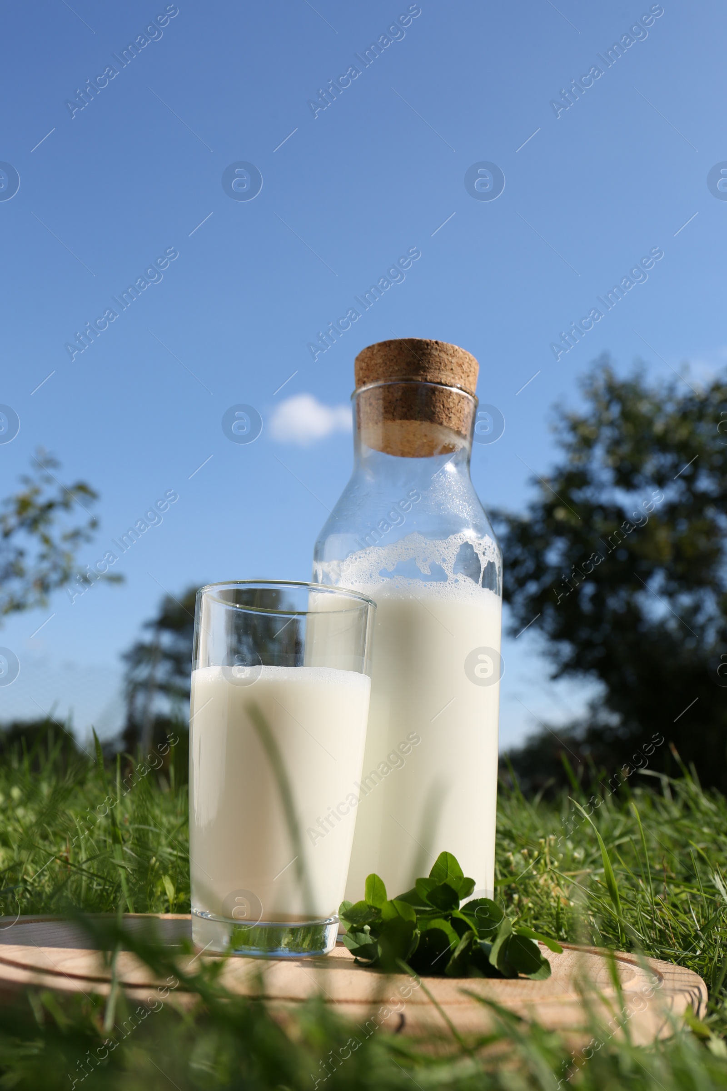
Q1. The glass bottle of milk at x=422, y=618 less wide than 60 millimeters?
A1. No.

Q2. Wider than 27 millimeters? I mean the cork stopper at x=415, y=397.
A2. Yes.

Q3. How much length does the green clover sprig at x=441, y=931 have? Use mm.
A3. 81 millimeters.

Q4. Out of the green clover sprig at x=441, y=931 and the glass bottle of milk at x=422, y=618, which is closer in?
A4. The green clover sprig.

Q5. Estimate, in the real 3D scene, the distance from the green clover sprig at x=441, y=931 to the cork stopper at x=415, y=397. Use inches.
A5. 9.4 inches.

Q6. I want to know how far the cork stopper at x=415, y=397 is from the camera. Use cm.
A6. 52.0 centimeters.

